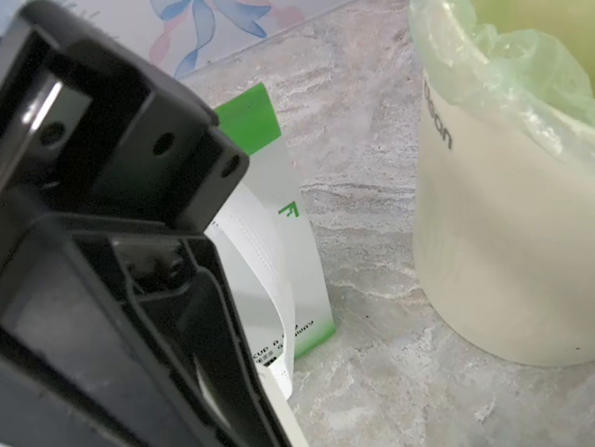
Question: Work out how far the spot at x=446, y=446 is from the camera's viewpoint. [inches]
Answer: 16.8

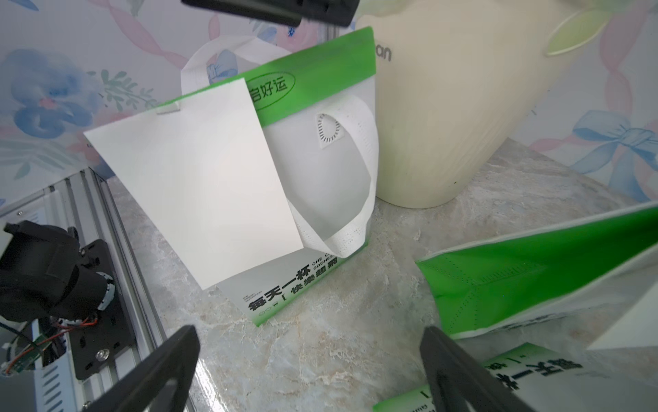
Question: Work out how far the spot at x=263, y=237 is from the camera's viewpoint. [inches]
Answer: 7.4

